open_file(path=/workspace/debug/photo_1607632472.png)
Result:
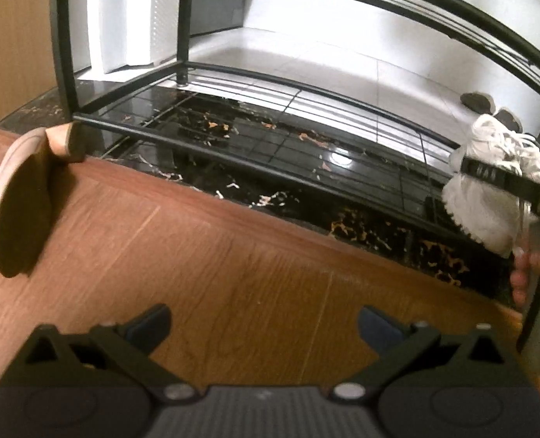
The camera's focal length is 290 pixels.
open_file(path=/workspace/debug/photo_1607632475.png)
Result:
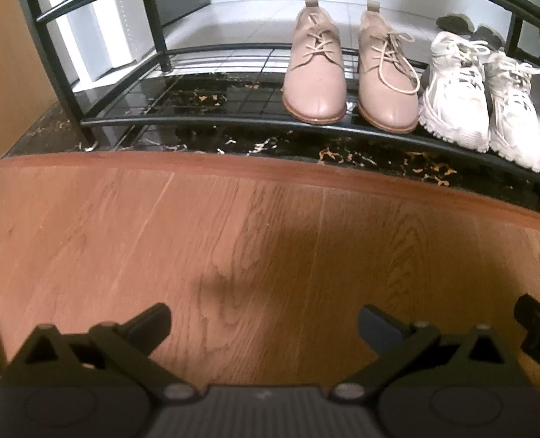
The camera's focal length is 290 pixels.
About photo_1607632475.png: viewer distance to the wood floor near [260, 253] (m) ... 0.270
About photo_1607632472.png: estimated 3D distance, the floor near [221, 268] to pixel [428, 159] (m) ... 0.446
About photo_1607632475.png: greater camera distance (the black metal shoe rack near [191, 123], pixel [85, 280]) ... black metal shoe rack near [191, 123]
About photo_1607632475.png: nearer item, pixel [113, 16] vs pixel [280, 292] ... pixel [280, 292]
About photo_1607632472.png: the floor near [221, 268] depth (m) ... 0.248
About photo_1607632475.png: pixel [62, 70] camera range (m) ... 0.303
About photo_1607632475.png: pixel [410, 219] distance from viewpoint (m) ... 0.284
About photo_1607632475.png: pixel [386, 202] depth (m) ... 0.299
